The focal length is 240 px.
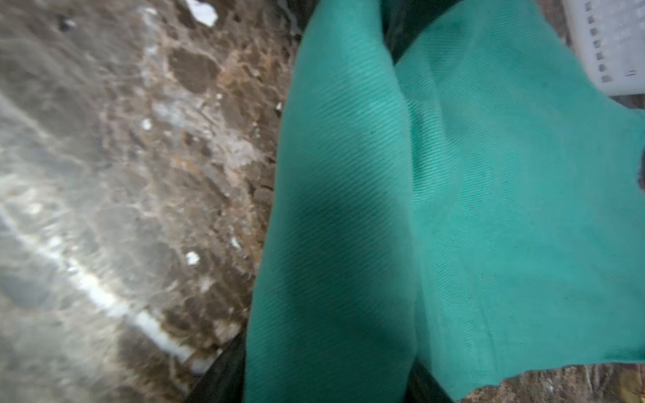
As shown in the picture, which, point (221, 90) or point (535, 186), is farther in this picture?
point (535, 186)

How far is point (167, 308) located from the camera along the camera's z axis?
82 millimetres

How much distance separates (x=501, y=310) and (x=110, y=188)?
0.193 metres

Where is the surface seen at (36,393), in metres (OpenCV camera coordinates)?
(-0.087, 0.054, 0.067)

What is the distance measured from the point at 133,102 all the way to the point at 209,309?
7.6cm

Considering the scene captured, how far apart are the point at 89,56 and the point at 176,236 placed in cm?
6.3

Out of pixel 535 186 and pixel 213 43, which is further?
pixel 535 186

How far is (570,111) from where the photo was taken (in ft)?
0.525

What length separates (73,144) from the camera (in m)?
0.073

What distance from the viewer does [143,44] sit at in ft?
0.273

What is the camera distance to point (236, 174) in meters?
0.095

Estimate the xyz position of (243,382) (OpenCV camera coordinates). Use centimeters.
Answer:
(-2.5, 5.3, 7.2)

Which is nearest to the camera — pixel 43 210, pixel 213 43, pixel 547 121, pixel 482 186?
pixel 43 210

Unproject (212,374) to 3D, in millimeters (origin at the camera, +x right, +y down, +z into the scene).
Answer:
(-33, 49, 68)

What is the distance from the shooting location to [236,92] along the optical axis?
0.097 m

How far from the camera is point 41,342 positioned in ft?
0.222

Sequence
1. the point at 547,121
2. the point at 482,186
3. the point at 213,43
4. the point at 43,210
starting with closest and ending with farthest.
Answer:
the point at 43,210
the point at 213,43
the point at 482,186
the point at 547,121

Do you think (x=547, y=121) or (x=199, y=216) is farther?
(x=547, y=121)

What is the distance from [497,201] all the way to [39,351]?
0.197 metres

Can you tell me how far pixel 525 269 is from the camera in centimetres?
14.4

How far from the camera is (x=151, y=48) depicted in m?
0.084

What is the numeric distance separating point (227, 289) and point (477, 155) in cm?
13.4
